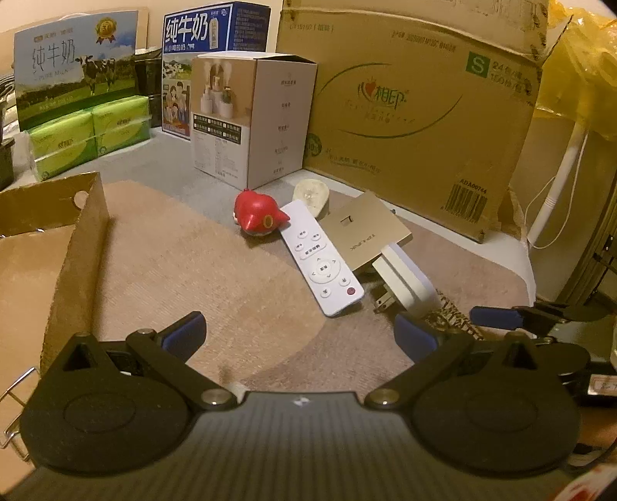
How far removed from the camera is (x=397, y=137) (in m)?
0.362

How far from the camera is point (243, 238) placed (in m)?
0.303

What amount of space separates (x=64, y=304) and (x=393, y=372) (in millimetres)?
242

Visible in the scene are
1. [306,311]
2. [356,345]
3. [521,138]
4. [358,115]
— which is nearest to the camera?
[356,345]

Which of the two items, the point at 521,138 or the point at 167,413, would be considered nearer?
the point at 167,413

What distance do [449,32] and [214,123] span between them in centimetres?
33.6

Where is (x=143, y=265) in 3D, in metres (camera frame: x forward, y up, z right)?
(0.248, -0.021, -0.152)

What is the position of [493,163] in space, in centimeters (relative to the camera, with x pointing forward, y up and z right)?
(30.5, 10.5, 25.0)

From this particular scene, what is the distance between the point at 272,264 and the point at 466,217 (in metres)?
0.281

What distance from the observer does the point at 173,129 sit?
539 millimetres

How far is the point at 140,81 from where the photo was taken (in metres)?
0.501

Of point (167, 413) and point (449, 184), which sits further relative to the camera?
point (449, 184)

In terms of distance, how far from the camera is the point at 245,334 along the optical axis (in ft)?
0.691

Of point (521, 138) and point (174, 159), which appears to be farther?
point (174, 159)

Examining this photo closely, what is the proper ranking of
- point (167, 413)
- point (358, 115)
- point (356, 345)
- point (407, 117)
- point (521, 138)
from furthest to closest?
point (358, 115) > point (407, 117) > point (521, 138) > point (356, 345) > point (167, 413)

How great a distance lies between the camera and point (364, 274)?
28.4 cm

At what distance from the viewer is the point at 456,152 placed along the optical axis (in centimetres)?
32.7

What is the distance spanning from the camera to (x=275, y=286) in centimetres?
25.6

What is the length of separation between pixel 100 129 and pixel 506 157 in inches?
25.79

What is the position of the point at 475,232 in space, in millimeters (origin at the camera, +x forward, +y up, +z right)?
(362, 16, 252)

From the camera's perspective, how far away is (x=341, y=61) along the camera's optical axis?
0.349 m

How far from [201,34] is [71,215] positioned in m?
0.369

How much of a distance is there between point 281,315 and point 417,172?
277 millimetres
